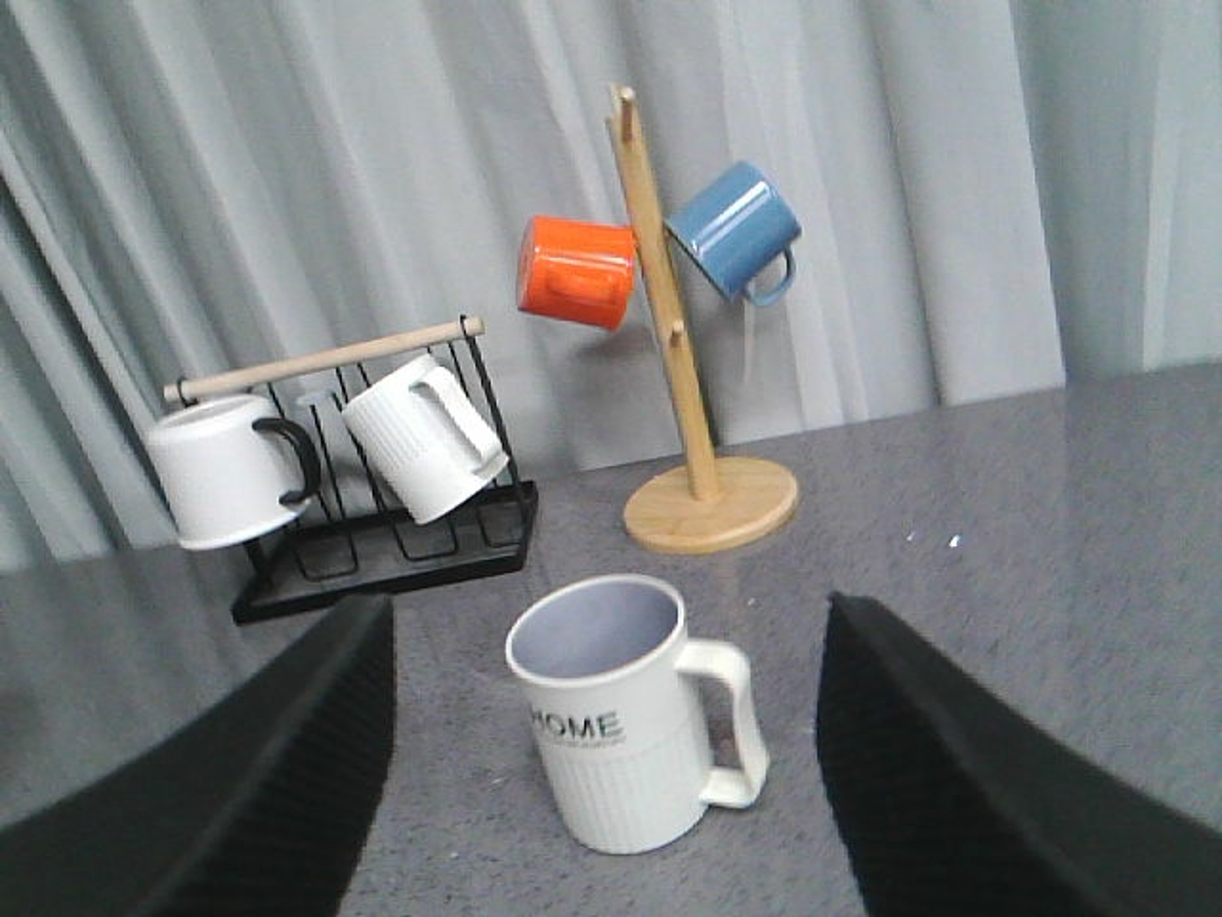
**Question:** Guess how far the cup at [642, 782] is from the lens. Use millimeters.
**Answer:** 411 millimeters.

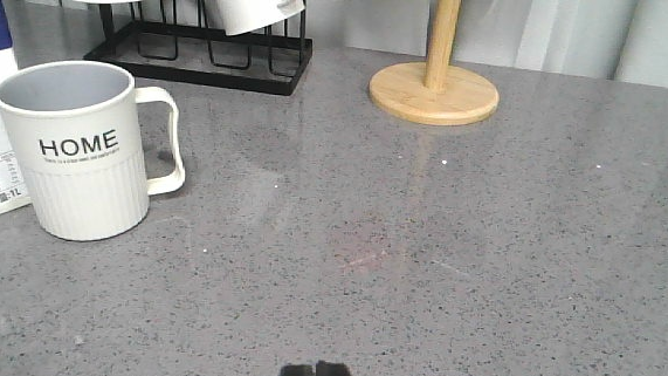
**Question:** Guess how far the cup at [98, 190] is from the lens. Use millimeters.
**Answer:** 380 millimeters.

